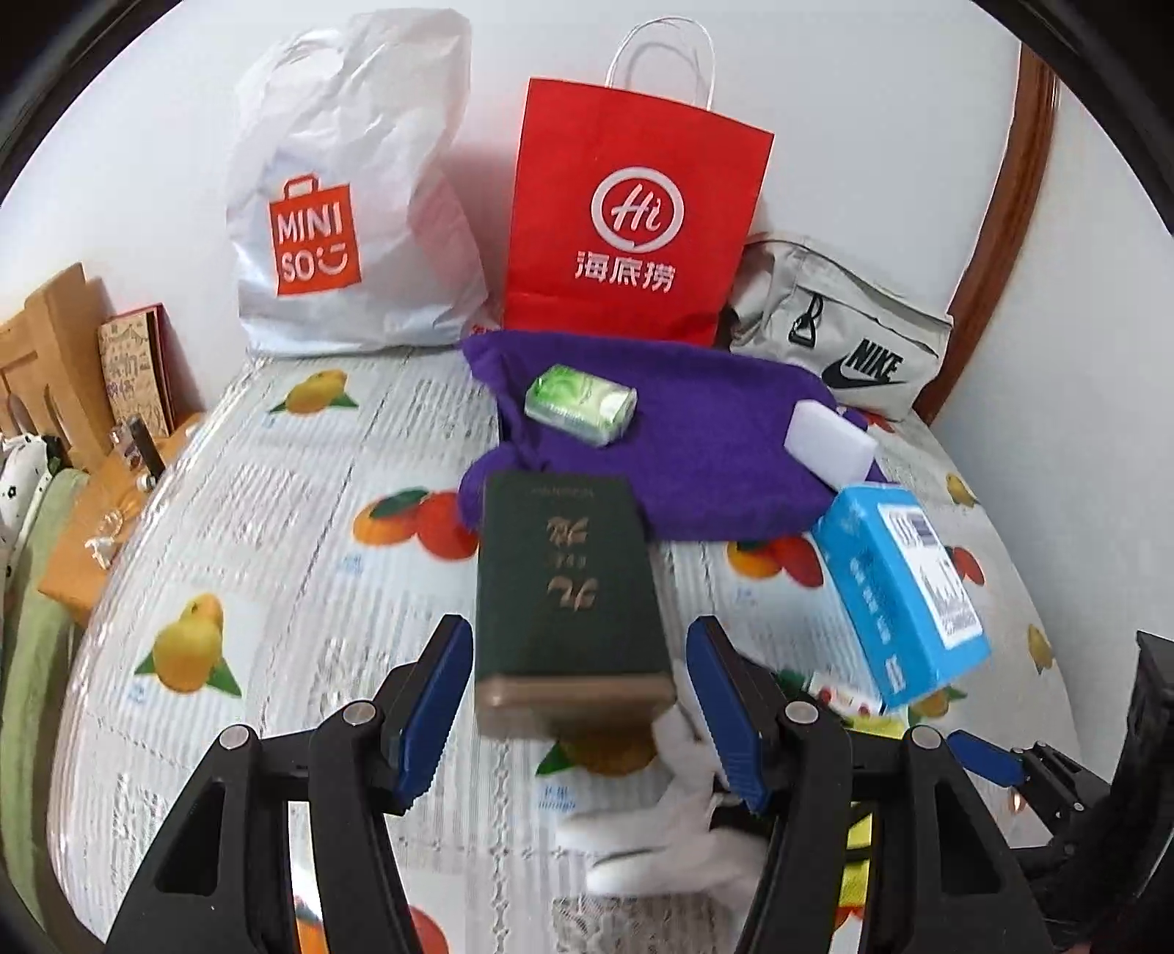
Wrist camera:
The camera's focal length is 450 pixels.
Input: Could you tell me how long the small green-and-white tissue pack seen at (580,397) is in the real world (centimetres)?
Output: The estimated length of the small green-and-white tissue pack seen at (580,397) is 8.3 centimetres.
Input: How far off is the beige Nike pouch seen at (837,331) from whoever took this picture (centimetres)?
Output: The depth of the beige Nike pouch seen at (837,331) is 42.0 centimetres.
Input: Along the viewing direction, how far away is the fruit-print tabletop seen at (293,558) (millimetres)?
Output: Seen from the camera, the fruit-print tabletop seen at (293,558) lies at a depth of 231 millimetres.
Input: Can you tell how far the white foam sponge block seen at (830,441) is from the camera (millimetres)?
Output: The white foam sponge block seen at (830,441) has a depth from the camera of 336 millimetres.
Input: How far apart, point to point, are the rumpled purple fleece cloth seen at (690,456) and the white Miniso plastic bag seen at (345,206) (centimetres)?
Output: A straight line from the rumpled purple fleece cloth seen at (690,456) to the white Miniso plastic bag seen at (345,206) would be 33.8 centimetres long.
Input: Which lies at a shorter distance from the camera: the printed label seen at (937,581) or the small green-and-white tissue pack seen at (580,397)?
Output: Between the printed label seen at (937,581) and the small green-and-white tissue pack seen at (580,397), the lens is nearest to the printed label.
